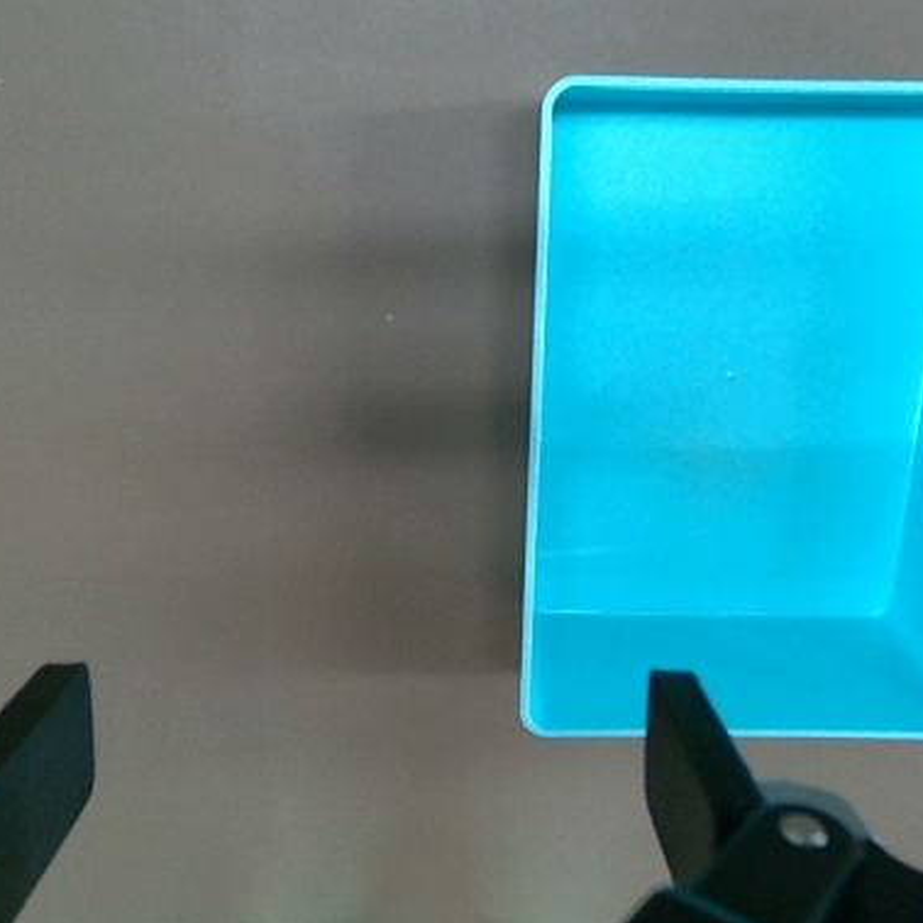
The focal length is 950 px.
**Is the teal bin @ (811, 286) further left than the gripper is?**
no

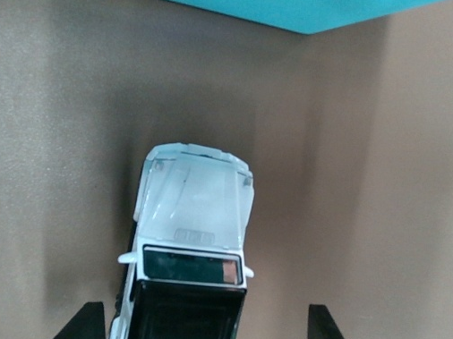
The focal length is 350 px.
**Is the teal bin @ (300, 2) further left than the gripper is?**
no

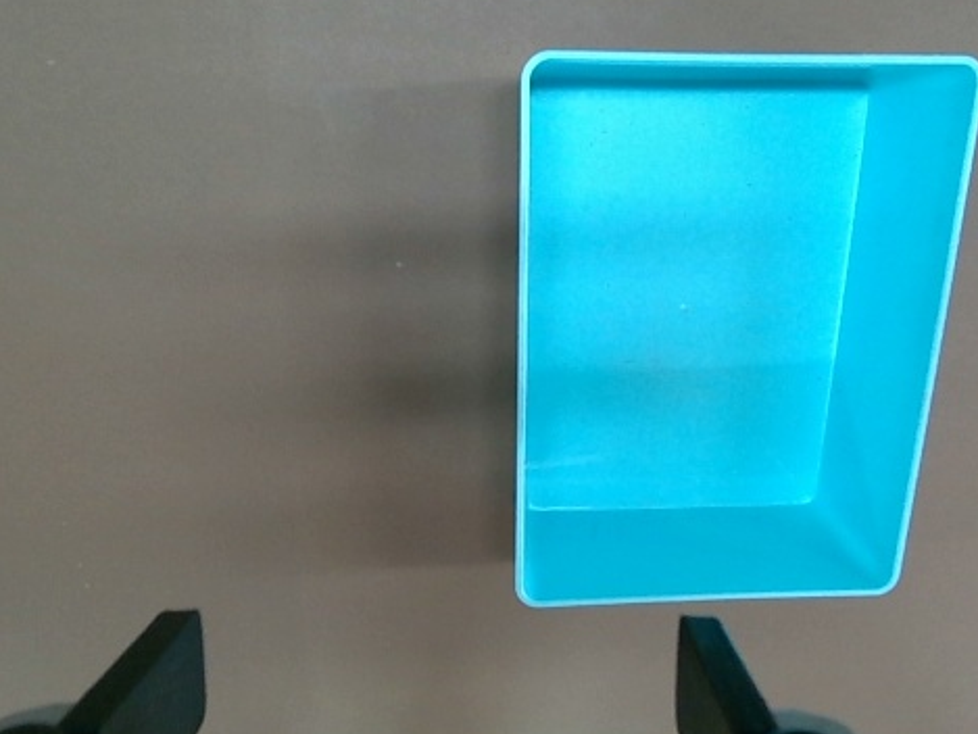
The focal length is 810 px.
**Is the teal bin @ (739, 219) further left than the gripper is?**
no

